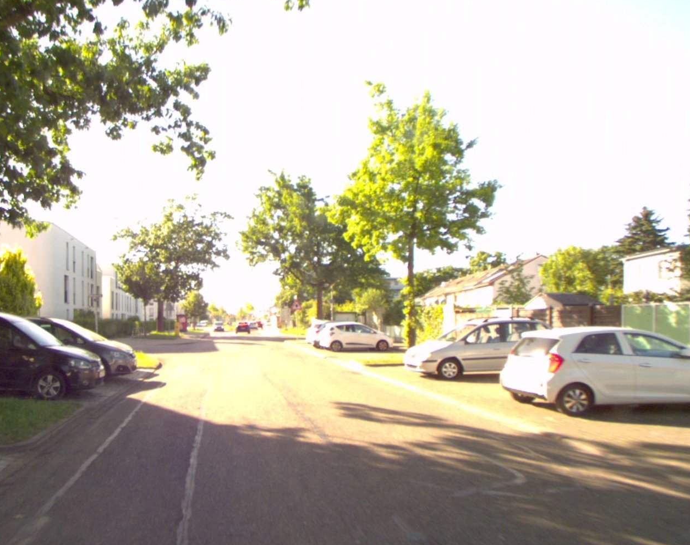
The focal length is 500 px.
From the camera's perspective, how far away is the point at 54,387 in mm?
8662

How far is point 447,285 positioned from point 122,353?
254 feet

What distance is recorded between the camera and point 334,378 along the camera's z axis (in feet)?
48.5

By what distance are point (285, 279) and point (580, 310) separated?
22736mm

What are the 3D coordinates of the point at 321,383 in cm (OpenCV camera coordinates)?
(-77, 297, 1353)

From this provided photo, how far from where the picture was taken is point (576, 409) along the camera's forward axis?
9457 mm

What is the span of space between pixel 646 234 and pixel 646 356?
7431 cm

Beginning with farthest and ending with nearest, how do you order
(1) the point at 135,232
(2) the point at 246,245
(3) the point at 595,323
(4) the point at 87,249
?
(1) the point at 135,232 → (4) the point at 87,249 → (2) the point at 246,245 → (3) the point at 595,323

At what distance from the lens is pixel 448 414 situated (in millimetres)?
9929

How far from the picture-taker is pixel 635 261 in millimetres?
42367

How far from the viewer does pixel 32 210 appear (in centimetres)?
871

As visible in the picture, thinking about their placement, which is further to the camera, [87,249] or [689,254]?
[87,249]

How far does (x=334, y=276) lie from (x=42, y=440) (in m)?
30.0

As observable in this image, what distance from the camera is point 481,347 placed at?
14841 millimetres

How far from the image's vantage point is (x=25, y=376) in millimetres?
8483

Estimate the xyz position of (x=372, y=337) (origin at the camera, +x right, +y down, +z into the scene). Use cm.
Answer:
(104, 336, 2679)

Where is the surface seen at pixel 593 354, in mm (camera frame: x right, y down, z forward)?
(4049, 1493, 10045)

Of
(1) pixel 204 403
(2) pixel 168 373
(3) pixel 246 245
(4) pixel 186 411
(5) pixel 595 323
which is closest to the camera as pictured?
(4) pixel 186 411

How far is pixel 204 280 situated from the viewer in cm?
4966

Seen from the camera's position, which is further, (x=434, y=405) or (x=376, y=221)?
(x=376, y=221)

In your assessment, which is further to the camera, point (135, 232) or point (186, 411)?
point (135, 232)

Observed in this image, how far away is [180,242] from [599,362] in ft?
156

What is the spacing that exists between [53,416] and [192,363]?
37.6ft
